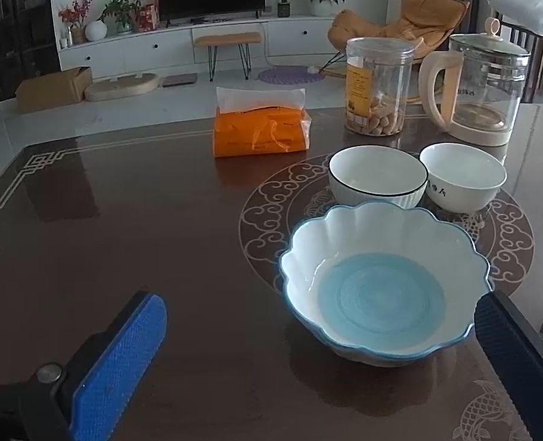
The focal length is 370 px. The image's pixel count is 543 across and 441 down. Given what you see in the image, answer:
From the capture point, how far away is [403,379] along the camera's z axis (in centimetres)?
25.9

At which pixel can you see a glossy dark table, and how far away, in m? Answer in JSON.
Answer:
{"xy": [105, 255], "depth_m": 0.394}

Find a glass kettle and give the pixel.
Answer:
(483, 92)

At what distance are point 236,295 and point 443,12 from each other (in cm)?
241.8

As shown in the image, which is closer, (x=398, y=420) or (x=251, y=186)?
(x=398, y=420)

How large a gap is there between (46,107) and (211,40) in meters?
1.425

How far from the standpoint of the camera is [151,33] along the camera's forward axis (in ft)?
8.172

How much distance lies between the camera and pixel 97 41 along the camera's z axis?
8.114ft

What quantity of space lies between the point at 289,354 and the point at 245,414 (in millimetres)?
65

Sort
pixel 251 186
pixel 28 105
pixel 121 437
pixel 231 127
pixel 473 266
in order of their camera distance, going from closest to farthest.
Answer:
pixel 121 437 → pixel 473 266 → pixel 251 186 → pixel 231 127 → pixel 28 105

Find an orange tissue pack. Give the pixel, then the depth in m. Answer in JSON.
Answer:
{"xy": [261, 130], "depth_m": 0.539}

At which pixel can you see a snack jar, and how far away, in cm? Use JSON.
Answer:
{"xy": [379, 86], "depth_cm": 54.2}

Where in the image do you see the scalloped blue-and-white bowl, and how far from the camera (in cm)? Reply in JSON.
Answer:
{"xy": [382, 285], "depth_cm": 32.7}

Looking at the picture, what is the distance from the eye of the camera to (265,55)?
269.8cm

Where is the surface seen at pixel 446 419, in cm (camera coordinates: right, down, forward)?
(12.5, 15.4, 22.4)

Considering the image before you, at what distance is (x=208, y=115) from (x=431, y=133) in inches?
64.69

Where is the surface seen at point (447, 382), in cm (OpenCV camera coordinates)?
(13.5, 13.4, 25.0)

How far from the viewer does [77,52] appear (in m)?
2.483

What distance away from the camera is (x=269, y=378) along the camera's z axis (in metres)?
0.273

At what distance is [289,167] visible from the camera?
1.728 ft

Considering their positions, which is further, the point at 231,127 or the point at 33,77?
the point at 33,77

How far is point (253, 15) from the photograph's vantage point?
2626 millimetres
